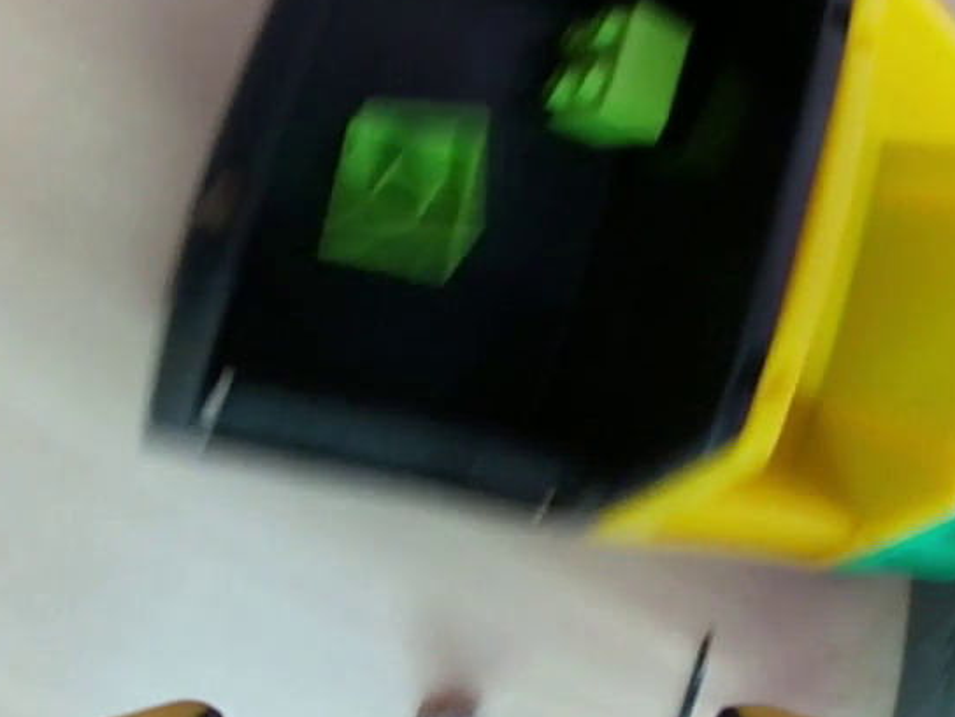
When the yellow bin seen at (855, 452) is dragged toward the photo's centre, which side of it trails, left or right?
A. left B. right
B.
If a curtain were drawn across the photo starting from the right edge, would the yellow bin seen at (855, 452) be hidden before the centre is?
A. no B. yes
B.
